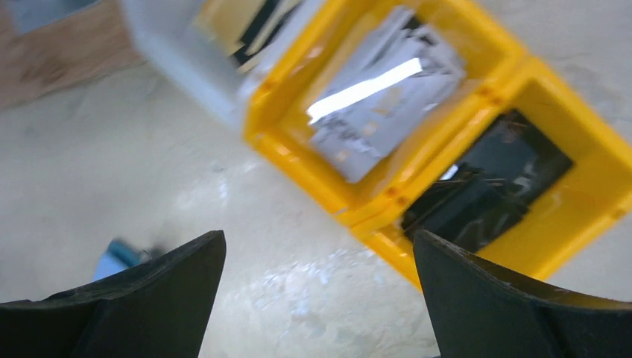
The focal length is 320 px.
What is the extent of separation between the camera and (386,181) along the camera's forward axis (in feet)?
0.766

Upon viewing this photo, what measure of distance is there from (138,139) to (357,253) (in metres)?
0.257

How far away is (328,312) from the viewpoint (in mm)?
340

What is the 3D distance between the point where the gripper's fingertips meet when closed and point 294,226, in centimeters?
18.4

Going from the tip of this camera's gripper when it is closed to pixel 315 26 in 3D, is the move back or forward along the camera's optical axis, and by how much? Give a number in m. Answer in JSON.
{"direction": "forward", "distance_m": 0.061}

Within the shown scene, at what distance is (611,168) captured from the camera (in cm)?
21.8

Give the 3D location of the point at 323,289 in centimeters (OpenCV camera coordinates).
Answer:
(0.2, 11.0, 33.6)

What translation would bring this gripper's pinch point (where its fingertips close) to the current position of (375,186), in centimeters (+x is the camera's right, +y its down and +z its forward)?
(4.3, -2.4, 10.0)

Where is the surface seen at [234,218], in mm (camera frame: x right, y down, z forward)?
(-92, 37, 338)

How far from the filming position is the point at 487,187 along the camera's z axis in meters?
0.266

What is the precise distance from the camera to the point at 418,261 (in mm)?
141

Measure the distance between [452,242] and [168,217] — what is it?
0.291 m

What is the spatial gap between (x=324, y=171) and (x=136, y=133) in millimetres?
210

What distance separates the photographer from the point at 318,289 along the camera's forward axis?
0.337 metres

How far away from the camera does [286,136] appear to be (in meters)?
0.288

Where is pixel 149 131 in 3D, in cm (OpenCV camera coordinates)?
(-18.1, -5.4, 33.6)

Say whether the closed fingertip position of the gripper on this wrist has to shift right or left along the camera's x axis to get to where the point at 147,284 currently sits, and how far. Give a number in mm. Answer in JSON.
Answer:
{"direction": "left", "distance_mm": 43}

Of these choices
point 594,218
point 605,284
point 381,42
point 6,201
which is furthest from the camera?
point 6,201

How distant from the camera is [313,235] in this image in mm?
328

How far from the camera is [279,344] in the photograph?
0.356 m

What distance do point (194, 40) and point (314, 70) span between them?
113mm

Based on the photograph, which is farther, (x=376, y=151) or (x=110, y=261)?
(x=110, y=261)

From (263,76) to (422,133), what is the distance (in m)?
0.121

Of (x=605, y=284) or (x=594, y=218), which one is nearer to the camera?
(x=594, y=218)

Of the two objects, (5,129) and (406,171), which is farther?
(5,129)

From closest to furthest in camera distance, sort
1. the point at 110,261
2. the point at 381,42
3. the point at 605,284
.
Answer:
the point at 381,42 < the point at 605,284 < the point at 110,261
